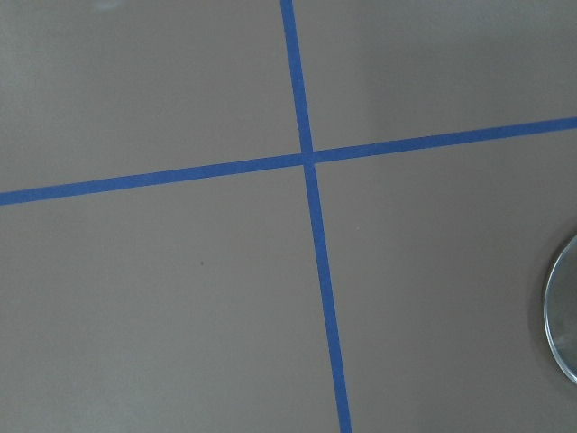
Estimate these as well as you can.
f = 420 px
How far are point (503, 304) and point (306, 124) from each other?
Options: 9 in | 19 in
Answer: 9 in
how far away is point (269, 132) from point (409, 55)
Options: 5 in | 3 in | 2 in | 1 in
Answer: 5 in
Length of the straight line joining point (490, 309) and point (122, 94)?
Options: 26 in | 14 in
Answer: 14 in
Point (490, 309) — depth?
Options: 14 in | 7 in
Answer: 14 in
